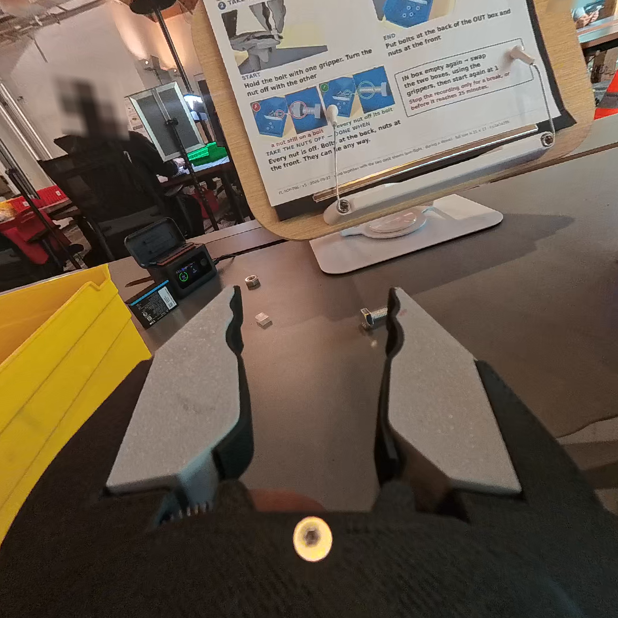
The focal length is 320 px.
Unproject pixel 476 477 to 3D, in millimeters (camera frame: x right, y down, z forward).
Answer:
(33, 33, 61)

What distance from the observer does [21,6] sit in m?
4.031

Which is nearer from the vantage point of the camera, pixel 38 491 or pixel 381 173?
pixel 38 491

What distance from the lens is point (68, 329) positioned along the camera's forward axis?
0.228 m

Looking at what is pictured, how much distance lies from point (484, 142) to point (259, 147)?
0.204 metres

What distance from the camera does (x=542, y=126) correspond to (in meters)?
0.294

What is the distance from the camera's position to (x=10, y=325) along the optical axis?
30.6 centimetres

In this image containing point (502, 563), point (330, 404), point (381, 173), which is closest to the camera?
point (502, 563)

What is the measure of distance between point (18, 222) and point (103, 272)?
246.4 cm

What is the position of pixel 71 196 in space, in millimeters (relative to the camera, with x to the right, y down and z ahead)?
(-1382, -661, 1911)

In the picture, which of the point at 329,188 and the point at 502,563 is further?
the point at 329,188

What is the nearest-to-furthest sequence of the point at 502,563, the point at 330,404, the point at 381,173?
the point at 502,563 → the point at 330,404 → the point at 381,173

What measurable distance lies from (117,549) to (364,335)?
9.27 inches

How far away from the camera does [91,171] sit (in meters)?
1.832

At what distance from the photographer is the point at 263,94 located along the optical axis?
0.287m

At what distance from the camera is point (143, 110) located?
1.662 metres

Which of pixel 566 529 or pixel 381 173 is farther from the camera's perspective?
pixel 381 173

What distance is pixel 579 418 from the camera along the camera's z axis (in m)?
0.167

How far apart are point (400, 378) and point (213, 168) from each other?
2295 mm

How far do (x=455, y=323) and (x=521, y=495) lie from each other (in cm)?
21.3

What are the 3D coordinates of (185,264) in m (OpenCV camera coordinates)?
(-0.163, -0.060, 0.429)

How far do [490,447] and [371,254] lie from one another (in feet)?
1.100

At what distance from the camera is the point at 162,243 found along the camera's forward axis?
0.457 m
